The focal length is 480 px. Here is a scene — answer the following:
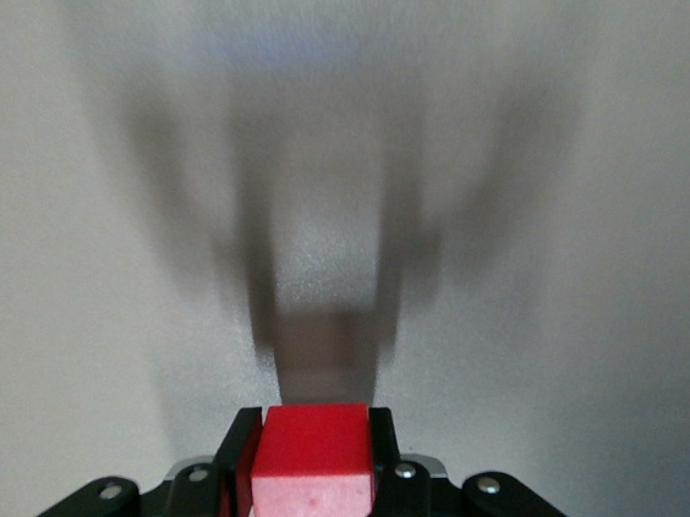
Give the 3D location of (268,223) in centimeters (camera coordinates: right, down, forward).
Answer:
(-2.5, -1.2, 15.4)

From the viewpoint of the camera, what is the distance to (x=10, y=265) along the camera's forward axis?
15.9cm

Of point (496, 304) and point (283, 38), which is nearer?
point (283, 38)

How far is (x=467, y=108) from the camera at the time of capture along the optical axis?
5.49 inches

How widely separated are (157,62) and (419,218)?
9.0cm

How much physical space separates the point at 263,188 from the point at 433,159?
0.054 m

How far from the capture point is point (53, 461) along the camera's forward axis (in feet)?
0.650

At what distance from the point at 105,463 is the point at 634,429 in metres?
0.223

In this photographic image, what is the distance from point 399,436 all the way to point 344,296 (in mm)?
71

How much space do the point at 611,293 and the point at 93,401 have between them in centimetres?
19.9

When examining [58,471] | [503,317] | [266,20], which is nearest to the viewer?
[266,20]

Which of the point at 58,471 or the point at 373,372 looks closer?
the point at 373,372

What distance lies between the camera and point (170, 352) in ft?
0.575

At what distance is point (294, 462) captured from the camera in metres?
0.137

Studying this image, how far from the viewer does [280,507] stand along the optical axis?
0.440ft

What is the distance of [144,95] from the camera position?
0.136 metres

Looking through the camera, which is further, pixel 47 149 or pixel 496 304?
pixel 496 304

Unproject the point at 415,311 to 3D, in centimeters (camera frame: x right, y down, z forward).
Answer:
(2.5, 1.9, 16.9)

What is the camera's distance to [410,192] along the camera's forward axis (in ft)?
0.493

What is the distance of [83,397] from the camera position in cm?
18.4

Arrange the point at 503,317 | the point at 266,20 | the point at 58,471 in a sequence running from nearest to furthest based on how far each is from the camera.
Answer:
the point at 266,20 → the point at 503,317 → the point at 58,471

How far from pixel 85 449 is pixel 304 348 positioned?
0.348ft

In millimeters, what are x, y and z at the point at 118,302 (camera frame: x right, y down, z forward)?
(-80, 15, 166)
